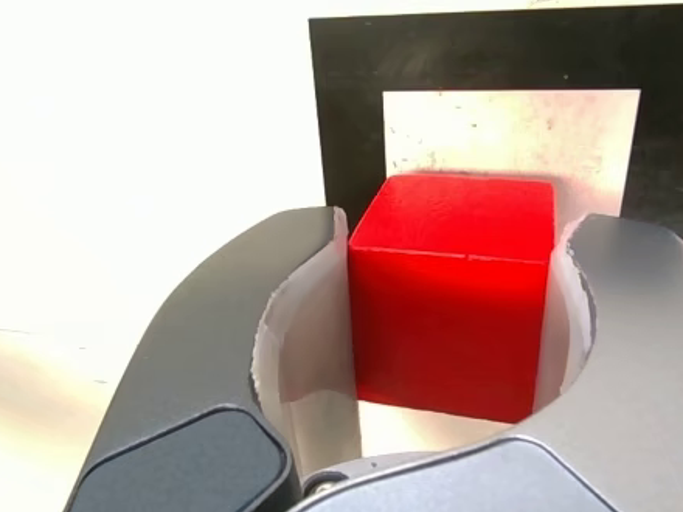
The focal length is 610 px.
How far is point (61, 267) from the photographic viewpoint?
21.4 cm

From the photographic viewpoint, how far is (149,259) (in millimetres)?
202

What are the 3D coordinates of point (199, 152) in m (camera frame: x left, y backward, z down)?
(0.041, -0.178, -0.030)

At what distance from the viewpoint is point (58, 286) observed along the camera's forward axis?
0.719 ft

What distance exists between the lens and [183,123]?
0.174 metres

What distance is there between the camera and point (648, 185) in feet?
0.492

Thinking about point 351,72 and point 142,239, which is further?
point 142,239

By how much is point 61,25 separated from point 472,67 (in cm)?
11.3

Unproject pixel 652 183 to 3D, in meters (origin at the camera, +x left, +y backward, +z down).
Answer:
(-0.077, -0.149, -0.018)

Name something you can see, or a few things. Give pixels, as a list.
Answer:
- red cube (454, 323)

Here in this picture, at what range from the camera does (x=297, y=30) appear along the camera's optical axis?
0.154 metres

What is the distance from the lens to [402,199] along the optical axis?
0.462 ft

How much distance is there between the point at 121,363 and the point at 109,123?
0.316ft

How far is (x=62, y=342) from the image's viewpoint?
0.233m

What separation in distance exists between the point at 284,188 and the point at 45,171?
81 millimetres

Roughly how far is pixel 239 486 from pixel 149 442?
0.045 feet

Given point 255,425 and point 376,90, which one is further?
point 376,90
